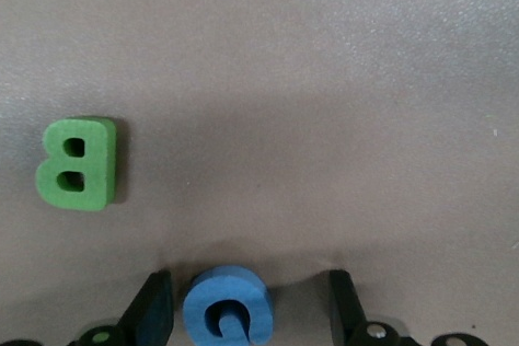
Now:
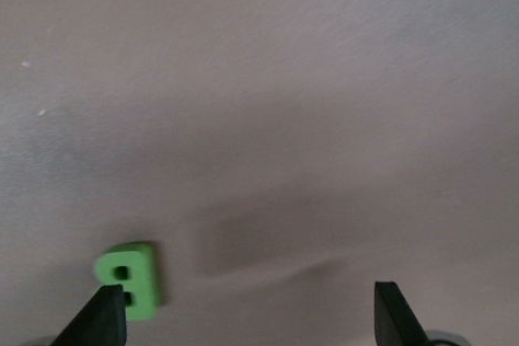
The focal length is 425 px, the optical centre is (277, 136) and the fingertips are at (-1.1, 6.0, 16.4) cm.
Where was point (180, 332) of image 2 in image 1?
[131, 237]
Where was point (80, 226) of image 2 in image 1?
[38, 83]
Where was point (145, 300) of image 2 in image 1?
[97, 187]
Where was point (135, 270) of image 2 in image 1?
[93, 146]
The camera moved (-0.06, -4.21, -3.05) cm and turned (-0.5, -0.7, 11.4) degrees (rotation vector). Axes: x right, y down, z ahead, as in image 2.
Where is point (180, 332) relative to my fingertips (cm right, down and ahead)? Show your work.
Match in image 1: (131, 237)
Lens distortion: small
Corrected for the turn = (131, 237) rotated by (0.5, 0.7, -11.4) degrees = (159, 259)
Shift in y = 259 − 332 = -73 px
Pixels from centre = 259 − 136 = 123 px
Depth = (focal length × move down − pixels from centre × move ahead) / shift = (425 × (-4.21) − 123 × (-3.05)) / (-73) = (-1789.25 − (-375.15)) / (-73) = -1414.1 / (-73) = 19.4 cm
Right of the camera = (x − centre x) × depth / focal length = (180 − 277) × 19.4 / 425 = -4.4 cm
Down from the camera = (y − centre y) × depth / focal length = (332 − 136) × 19.4 / 425 = 8.9 cm
Offset = (right, down, depth) − fingertips = (-4.4, 8.9, 19.4) − (-1.1, 6.0, 16.4) = (-3.3, 2.9, 3.0) cm
Is that point where the fingertips would close? no
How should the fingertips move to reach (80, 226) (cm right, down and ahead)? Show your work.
Match in image 1: (38, 83)
Lens distortion: small
Corrected for the turn = (38, 83) rotated by (0.5, 0.7, -11.4) degrees = (39, 127)
Shift in y = 127 − 226 = -99 px
Pixels from centre = 127 − 136 = -9 px
Depth = (focal length × move down − pixels from centre × move ahead) / shift = (425 × (-4.21) − (-9) × (-3.05)) / (-99) = (-1789.25 − 27.45) / (-99) = -1816.7 / (-99) = 18.4 cm
Right of the camera = (x − centre x) × depth / focal length = (80 − 277) × 18.4 / 425 = -8.5 cm
Down from the camera = (y − centre y) × depth / focal length = (226 − 136) × 18.4 / 425 = 3.9 cm
Offset = (right, down, depth) − fingertips = (-8.5, 3.9, 18.4) − (-1.1, 6.0, 16.4) = (-7.4, -2.1, 2.0) cm
Is that point where the fingertips would close? no
